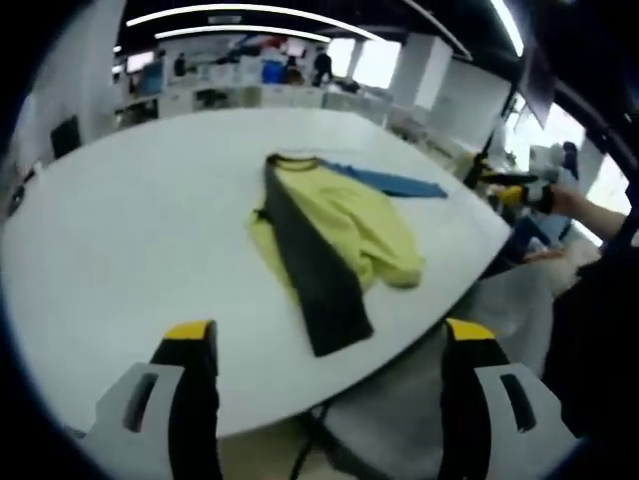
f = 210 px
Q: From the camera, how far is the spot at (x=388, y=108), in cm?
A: Approximately 235.7cm.
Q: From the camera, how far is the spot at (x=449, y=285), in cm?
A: Approximately 35.5cm.
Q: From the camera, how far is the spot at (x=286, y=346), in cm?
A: Approximately 22.7cm.
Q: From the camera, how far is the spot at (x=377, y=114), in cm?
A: Approximately 241.2cm.
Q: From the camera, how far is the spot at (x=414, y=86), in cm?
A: Approximately 317.9cm.
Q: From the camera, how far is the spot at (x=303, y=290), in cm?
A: Approximately 27.0cm.
